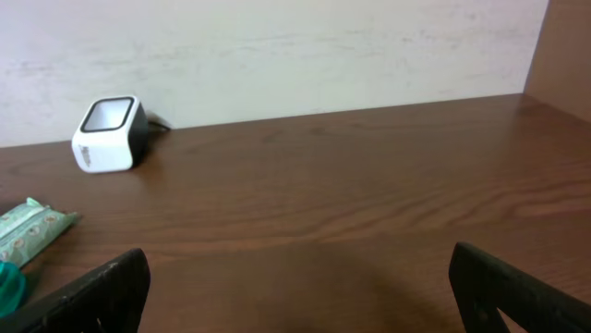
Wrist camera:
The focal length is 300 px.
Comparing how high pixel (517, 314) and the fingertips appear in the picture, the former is lower.
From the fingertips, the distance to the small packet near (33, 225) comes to 0.382 m.
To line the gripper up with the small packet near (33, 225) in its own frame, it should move 0.295 m left and 0.130 m down.
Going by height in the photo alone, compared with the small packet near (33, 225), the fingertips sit lower.
